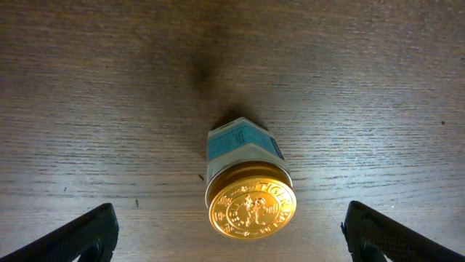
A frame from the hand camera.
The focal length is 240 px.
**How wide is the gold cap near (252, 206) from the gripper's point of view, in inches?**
1.5 inches

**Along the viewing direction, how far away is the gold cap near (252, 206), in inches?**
3.9 inches

